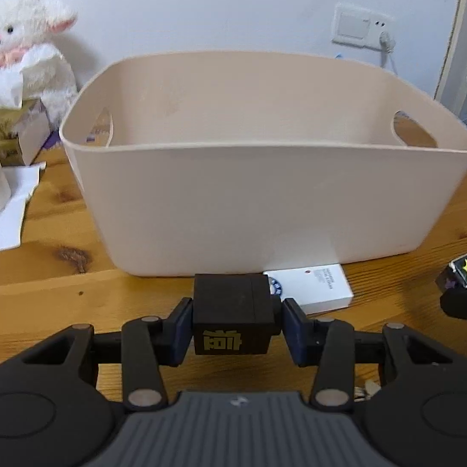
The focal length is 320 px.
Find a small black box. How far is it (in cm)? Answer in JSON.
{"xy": [232, 313], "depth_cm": 13.8}
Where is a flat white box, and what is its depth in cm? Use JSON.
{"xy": [313, 290], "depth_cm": 22.0}
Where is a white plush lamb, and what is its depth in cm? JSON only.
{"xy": [29, 48], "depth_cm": 32.5}
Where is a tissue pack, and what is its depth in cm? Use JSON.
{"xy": [14, 130], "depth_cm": 29.5}
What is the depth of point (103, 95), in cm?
24.1
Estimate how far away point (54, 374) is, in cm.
6.2
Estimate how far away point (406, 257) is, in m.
0.269
